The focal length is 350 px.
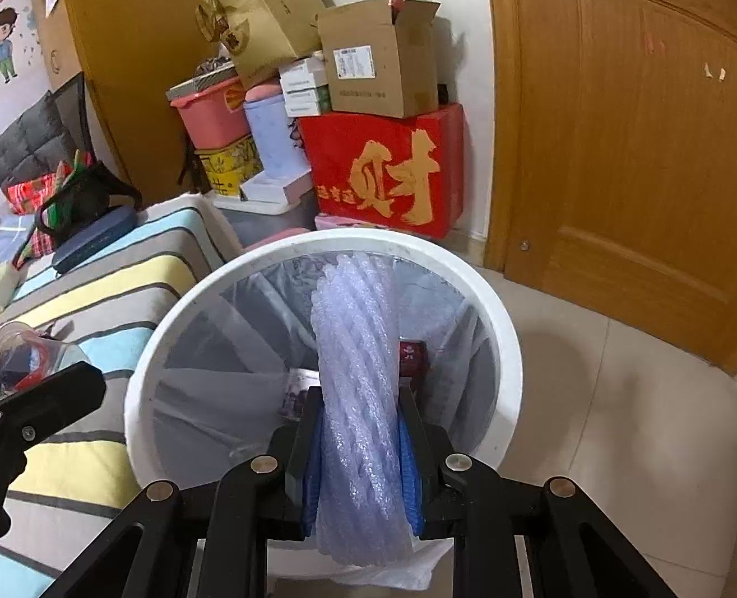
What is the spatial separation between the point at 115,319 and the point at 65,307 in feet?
0.392

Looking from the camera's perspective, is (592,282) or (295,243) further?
(592,282)

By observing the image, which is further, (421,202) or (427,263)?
(421,202)

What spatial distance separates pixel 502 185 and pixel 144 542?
88.5cm

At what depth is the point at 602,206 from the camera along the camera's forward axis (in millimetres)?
637

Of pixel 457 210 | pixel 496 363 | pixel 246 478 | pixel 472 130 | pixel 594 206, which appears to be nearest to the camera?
pixel 246 478

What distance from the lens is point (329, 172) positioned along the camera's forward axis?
0.887 metres

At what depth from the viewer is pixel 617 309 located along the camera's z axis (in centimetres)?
75.8

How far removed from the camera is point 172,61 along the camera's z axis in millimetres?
793

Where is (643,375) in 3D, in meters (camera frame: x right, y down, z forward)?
(0.703, 0.183, 0.655)

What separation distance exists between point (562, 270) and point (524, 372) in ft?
0.987

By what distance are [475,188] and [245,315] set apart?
30.12 inches

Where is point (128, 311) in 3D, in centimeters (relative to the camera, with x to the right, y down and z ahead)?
(-21.0, 0.8, 24.9)

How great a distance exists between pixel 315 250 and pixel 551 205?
68.2 centimetres

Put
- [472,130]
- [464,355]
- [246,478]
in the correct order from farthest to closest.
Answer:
[472,130], [464,355], [246,478]

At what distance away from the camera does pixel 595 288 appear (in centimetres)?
77.1

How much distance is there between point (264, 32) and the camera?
60.2 cm

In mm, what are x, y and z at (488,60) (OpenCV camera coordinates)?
(274, -537, 605)

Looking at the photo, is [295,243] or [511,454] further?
[511,454]

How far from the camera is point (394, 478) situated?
0.083 metres

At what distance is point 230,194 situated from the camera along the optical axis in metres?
1.041

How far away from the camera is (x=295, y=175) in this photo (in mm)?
932

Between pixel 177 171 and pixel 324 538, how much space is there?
1.236m
